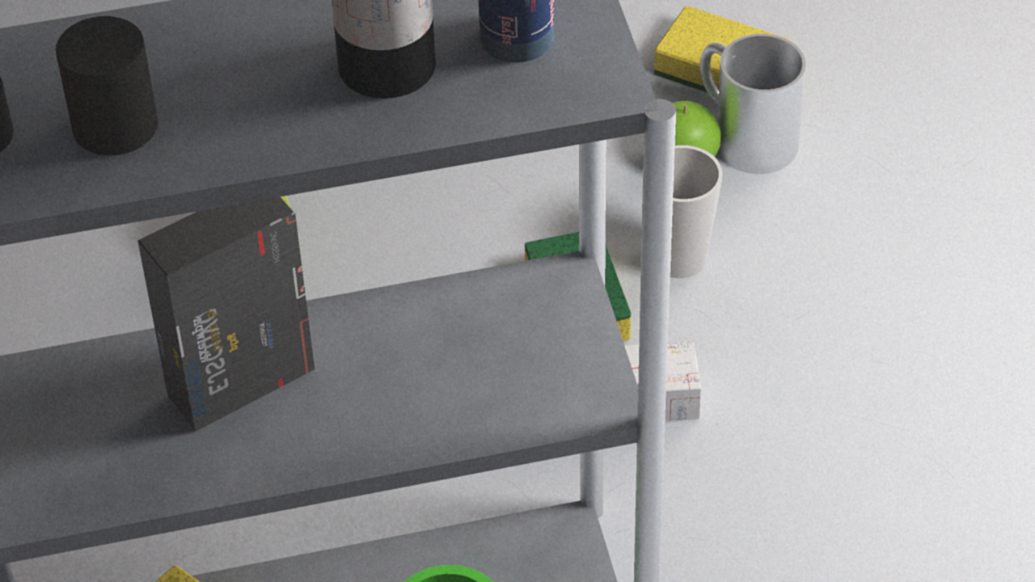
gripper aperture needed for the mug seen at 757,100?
0.08 metres
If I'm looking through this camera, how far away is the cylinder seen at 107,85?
1.48 metres
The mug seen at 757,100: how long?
0.13 metres
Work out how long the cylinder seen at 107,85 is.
0.08 metres
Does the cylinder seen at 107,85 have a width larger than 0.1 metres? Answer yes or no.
no
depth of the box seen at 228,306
1.70 metres
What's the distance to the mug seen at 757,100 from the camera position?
2.30 metres
